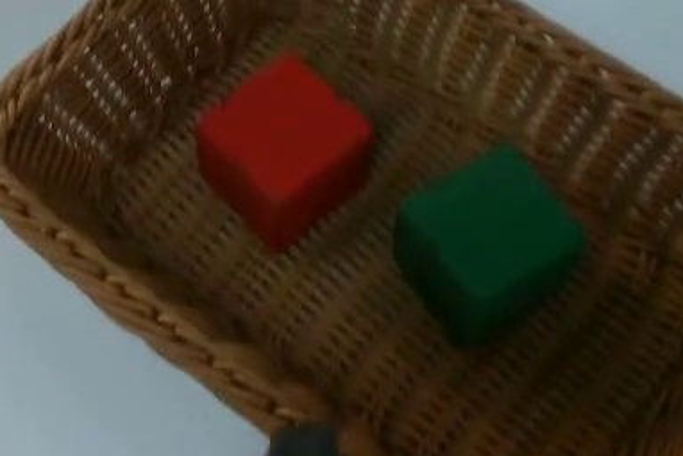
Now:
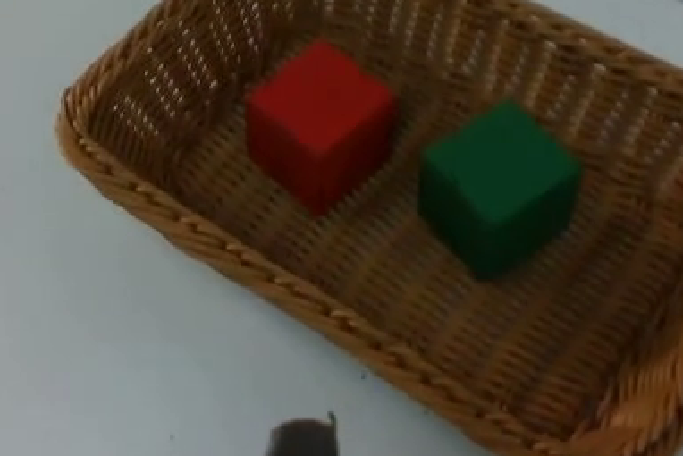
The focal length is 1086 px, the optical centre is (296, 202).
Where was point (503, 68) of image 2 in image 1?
[504, 89]
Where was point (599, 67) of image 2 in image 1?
[619, 104]
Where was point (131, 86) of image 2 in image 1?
[62, 93]
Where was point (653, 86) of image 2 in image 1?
[680, 135]
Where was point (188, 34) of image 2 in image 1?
[135, 29]
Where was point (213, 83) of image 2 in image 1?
[165, 80]
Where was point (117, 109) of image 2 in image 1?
[43, 121]
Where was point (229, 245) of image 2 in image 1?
[162, 316]
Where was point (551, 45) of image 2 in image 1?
[564, 72]
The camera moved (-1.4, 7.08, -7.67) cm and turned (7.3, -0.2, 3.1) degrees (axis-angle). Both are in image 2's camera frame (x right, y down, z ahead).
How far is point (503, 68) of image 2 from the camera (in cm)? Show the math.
Match in image 1: (504, 89)
Lens distortion: small
With the camera's turn undone = (504, 89) rotated by (-7.3, 0.2, -3.1) degrees = (504, 217)
Disparity in y = 217 − 68 = 149 px
Pixels from centre = 217 − 202 = 15 px
Depth = (focal length × move down − pixels from centre × move ahead) / disparity = (1086 × 7.08 − 15 × (-7.67)) / 149 = (7688.88 − (-115.05)) / 149 = 7803.93 / 149 = 52.4 cm
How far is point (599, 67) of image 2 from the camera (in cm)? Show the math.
Match in image 1: (619, 104)
Lens distortion: small
With the camera's turn undone = (619, 104) rotated by (-7.3, 0.2, -3.1) degrees = (620, 225)
Disparity in y = 225 − 67 = 158 px
Pixels from centre = 225 − 202 = 23 px
Depth = (focal length × move down − pixels from centre × move ahead) / disparity = (1086 × 7.08 − 23 × (-7.67)) / 158 = (7688.88 − (-176.41)) / 158 = 7865.29 / 158 = 49.8 cm
